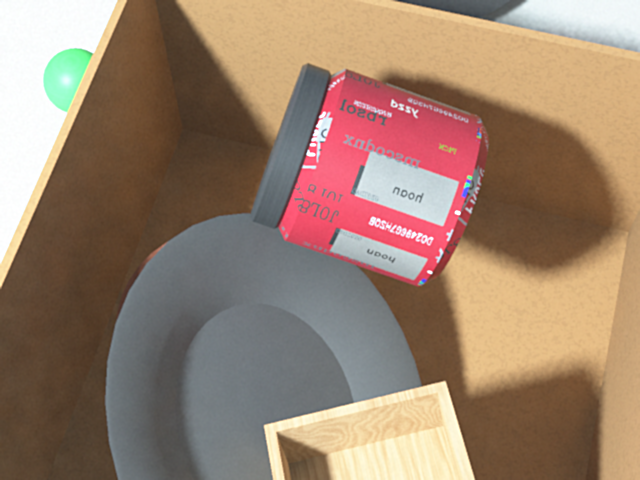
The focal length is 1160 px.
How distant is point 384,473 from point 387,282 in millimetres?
183

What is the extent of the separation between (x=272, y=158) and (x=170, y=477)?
0.149 metres

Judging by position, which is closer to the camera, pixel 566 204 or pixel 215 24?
pixel 215 24

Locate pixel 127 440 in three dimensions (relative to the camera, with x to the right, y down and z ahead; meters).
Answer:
(-0.082, 0.085, 0.494)

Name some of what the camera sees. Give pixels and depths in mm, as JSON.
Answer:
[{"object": "jar", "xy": [372, 174], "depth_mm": 526}]

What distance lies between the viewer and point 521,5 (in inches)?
31.62

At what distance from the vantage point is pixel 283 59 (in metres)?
0.656

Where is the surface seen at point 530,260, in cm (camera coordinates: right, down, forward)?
(12.9, 1.3, 71.0)

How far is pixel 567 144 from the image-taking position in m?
0.654

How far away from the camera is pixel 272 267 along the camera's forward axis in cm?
58.3

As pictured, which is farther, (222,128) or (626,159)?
(222,128)

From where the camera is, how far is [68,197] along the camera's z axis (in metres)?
0.579

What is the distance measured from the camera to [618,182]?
674 mm

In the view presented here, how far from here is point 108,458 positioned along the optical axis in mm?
656

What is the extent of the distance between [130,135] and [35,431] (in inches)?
6.70

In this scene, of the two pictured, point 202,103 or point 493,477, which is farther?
point 202,103

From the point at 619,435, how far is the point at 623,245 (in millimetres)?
178

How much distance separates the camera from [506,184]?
0.709 meters
